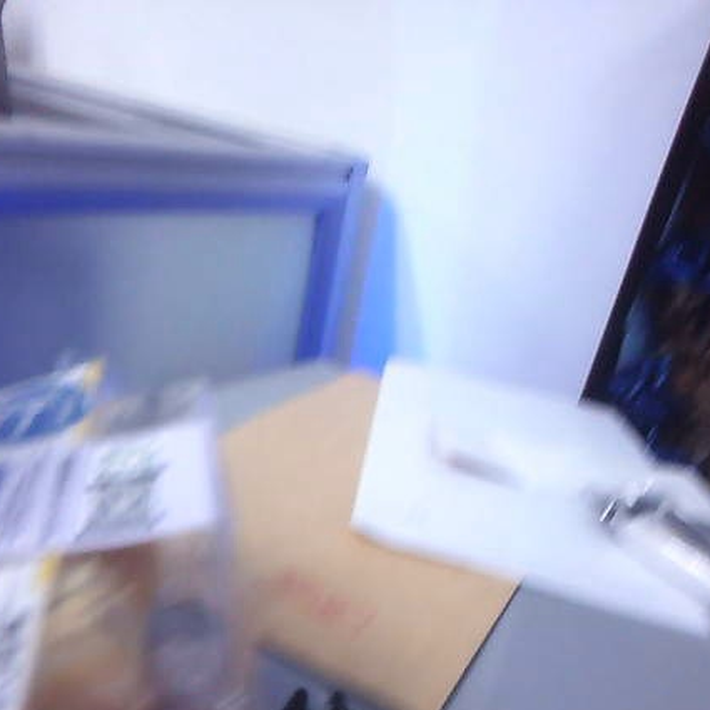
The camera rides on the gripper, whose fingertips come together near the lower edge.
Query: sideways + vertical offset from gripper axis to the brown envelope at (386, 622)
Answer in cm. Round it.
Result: 1 right; 11 down
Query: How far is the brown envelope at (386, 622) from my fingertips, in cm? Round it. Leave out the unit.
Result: 15
